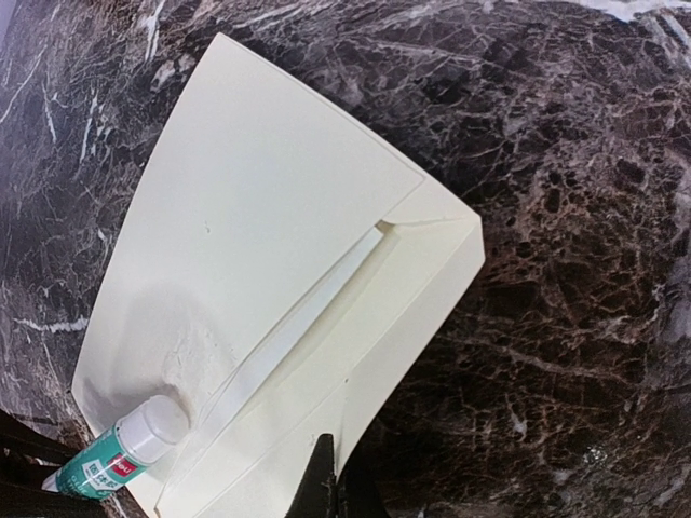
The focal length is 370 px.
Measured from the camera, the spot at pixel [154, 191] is 13.6 centimeters away.
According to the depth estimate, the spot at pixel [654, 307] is 6.6 centimeters from the camera.
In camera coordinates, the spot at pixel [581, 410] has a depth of 7.4 centimeters.
